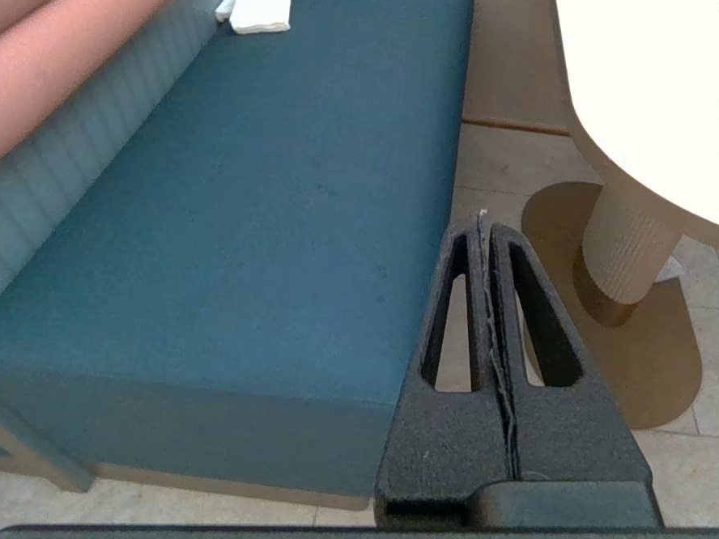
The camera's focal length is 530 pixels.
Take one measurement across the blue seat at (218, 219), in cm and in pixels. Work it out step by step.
Real span ≈ 82.9 cm
Edge pixels: (153, 470), (267, 34)
Span in the image = √((267 − 153)² + (470 − 34)²) = 451 px
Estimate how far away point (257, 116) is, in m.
0.896
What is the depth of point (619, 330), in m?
1.168
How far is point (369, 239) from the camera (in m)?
0.726
